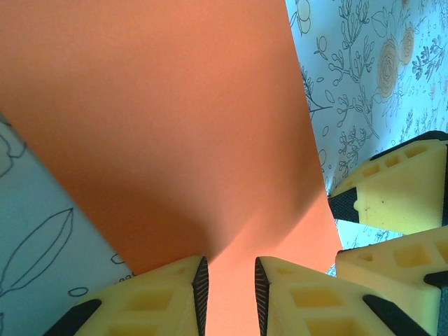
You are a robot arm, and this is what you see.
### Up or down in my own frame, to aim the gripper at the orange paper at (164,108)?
You'd move up.

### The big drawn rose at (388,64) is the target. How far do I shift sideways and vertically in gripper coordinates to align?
Move 108mm to the right and 55mm up.

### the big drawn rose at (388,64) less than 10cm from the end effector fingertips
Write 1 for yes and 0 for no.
0

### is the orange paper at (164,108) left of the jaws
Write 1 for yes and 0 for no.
1

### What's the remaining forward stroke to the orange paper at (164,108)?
About 6mm, forward only.

